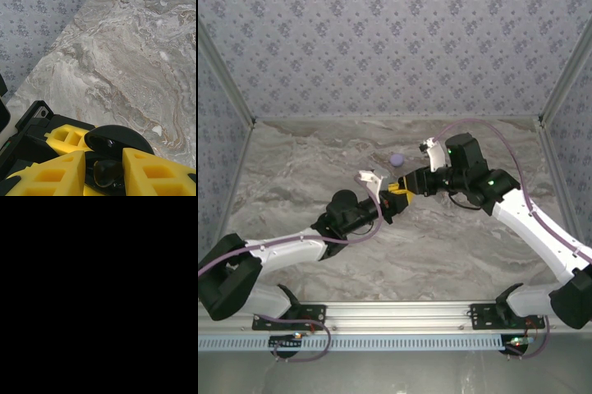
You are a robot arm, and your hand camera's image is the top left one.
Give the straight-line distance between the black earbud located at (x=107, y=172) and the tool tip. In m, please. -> About 0.008 m straight-line.
